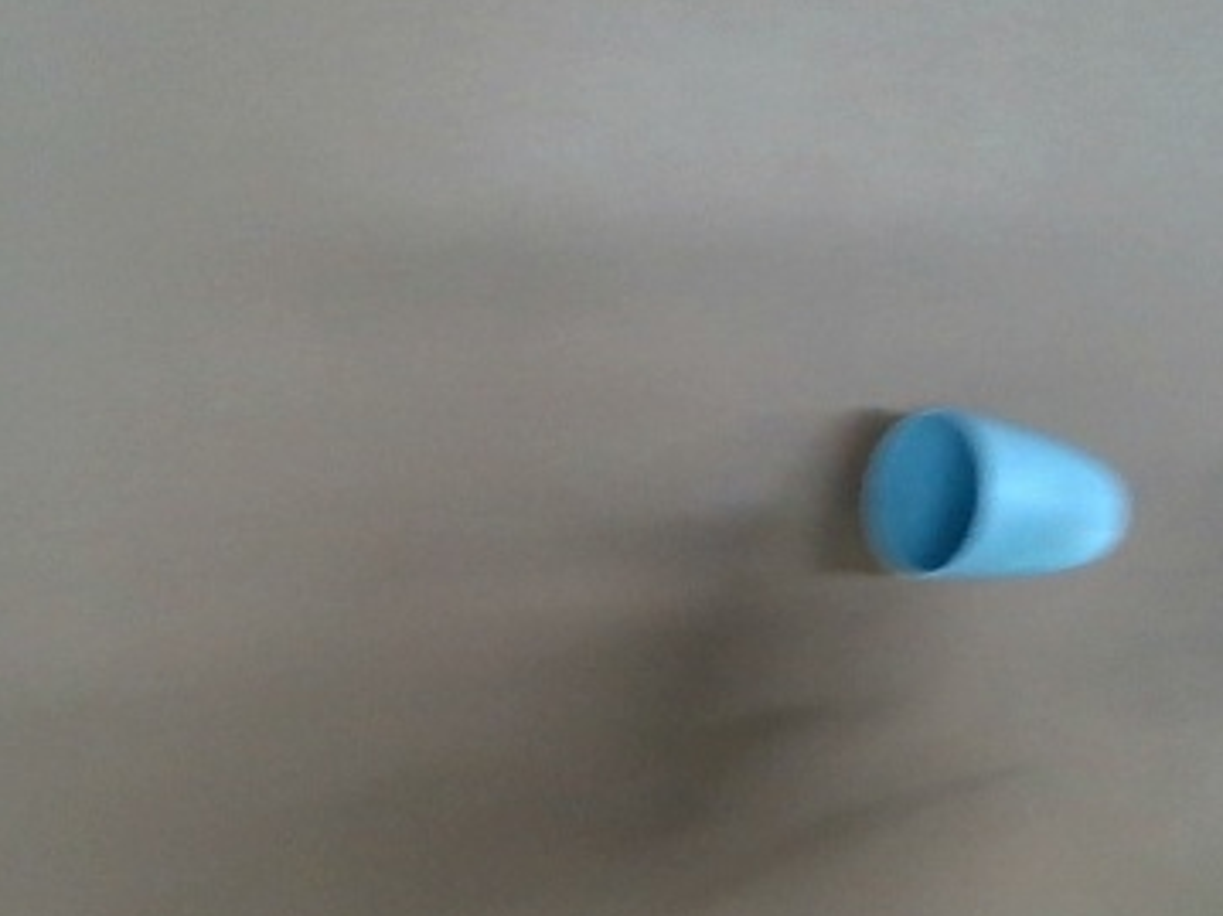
Quick check: width of the cup? Reply in plain English.
To fit around the cup, the fingers should spread 2.9 inches.
